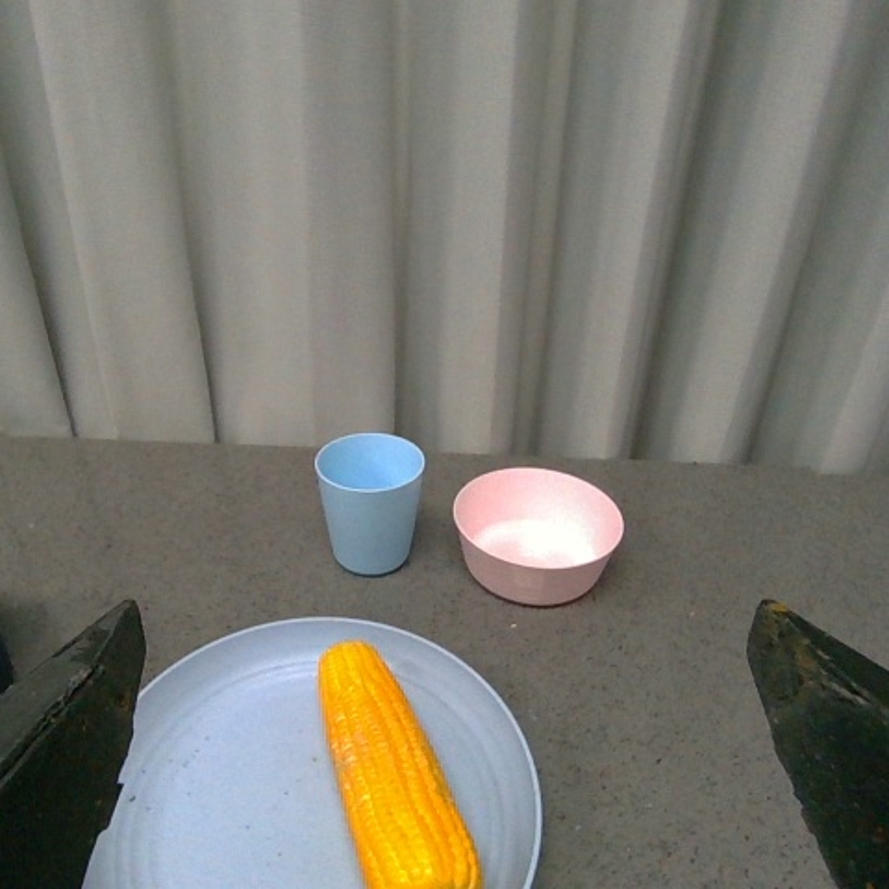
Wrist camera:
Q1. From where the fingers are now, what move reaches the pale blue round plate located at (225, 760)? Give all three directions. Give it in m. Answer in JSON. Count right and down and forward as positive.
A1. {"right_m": -0.089, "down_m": 0.276, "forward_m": 0.187}

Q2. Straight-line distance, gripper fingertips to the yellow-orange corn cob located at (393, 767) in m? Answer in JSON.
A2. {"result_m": 0.273}

